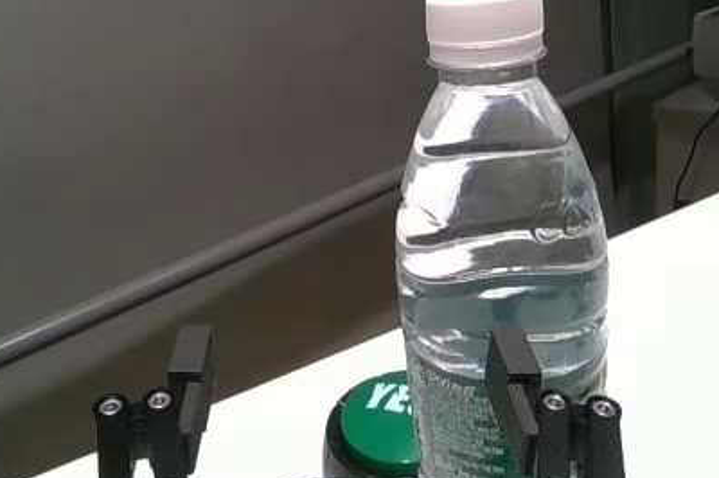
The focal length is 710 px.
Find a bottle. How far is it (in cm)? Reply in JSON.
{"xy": [502, 241], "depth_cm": 19.2}
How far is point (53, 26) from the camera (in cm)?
73.3
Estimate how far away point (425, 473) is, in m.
0.236
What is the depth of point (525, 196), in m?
0.191
